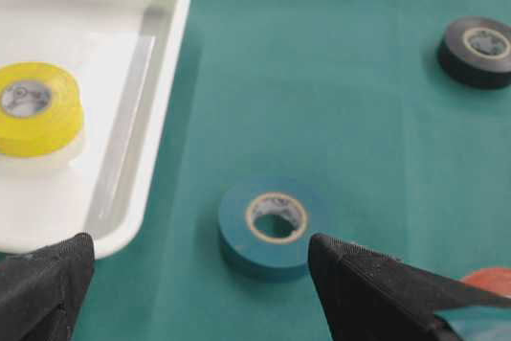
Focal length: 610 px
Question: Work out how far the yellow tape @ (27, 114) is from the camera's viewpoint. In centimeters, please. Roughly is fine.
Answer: 42 cm.

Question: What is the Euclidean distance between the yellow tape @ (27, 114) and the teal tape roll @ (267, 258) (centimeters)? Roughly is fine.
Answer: 19 cm.

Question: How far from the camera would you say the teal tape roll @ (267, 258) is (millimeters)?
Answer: 361 mm.

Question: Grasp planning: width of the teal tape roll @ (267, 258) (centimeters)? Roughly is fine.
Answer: 7 cm.

